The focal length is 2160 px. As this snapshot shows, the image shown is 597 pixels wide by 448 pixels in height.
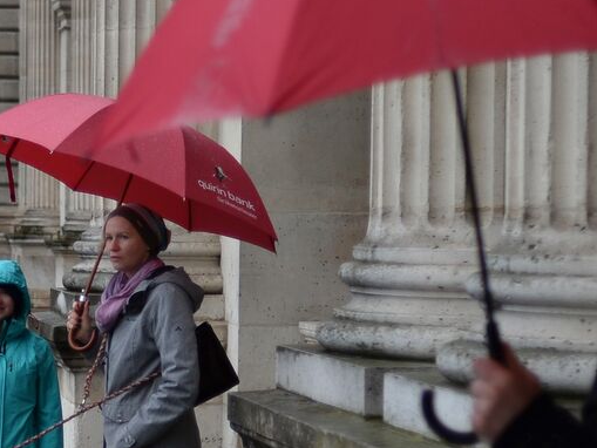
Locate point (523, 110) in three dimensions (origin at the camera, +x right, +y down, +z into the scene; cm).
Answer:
(59, -30, 569)

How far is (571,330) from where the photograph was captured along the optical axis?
216 inches

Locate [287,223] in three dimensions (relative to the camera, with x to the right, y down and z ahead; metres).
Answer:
(-0.06, 0.00, 11.28)

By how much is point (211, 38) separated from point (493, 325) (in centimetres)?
61

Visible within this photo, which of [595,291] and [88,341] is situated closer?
[595,291]

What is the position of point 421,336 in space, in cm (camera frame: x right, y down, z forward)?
(37, 34, 659)

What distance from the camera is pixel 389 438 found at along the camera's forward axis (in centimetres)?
610

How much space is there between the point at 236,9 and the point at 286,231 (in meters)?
8.01

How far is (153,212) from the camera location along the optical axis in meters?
8.77

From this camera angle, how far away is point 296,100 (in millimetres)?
3109

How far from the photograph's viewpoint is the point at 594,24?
3.18 m

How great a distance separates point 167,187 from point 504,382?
4.97m

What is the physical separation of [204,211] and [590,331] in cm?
339

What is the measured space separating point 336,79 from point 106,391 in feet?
19.1

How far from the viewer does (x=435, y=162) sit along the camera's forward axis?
21.9 ft

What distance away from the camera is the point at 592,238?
5.50 meters

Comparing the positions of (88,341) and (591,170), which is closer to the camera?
(591,170)

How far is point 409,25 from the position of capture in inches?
124

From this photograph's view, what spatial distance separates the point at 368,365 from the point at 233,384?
184 cm

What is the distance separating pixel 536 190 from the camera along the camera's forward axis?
18.5 feet
